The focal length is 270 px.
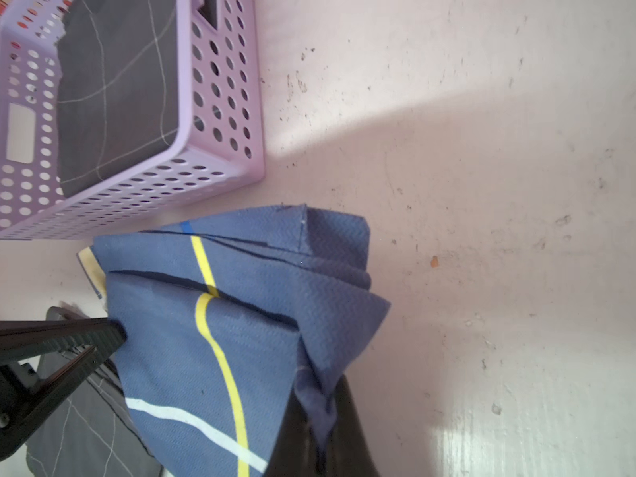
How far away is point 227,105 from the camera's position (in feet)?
0.622

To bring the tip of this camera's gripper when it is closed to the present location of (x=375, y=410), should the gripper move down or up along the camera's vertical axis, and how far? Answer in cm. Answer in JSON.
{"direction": "down", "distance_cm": 4.9}

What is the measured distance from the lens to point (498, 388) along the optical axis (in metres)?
0.138

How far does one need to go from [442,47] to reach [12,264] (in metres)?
0.686

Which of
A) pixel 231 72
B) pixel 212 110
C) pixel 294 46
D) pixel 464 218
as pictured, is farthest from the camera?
pixel 294 46

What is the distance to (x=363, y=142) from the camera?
0.620ft

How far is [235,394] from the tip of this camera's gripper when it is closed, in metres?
0.077

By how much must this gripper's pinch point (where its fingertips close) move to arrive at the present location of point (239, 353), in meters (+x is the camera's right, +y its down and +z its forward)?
(-0.043, 0.002, 0.039)

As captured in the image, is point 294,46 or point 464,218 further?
point 294,46

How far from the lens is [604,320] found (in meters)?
0.123

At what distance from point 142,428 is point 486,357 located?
24.2cm

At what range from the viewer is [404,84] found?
179mm

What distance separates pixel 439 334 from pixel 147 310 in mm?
183

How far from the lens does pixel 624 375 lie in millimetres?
118

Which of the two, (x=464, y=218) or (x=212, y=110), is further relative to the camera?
(x=212, y=110)

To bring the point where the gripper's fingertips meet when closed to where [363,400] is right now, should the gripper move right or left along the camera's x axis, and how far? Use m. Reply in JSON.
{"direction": "right", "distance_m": 0.025}

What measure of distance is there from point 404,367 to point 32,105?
0.512m

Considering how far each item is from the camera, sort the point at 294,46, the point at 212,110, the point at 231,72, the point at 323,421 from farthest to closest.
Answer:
the point at 294,46
the point at 231,72
the point at 212,110
the point at 323,421

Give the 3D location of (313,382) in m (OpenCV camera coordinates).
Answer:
(-0.001, 0.041, 0.081)

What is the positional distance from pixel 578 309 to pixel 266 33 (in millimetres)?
290

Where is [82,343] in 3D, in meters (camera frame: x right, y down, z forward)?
(-0.158, 0.066, 0.186)

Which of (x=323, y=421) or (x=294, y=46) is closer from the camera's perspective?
(x=323, y=421)

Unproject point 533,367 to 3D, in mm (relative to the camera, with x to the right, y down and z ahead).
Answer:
(111, 62, 133)

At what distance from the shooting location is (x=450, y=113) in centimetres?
16.4

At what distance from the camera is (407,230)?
17.0cm

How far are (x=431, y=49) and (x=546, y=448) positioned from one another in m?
0.221

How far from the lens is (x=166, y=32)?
0.735ft
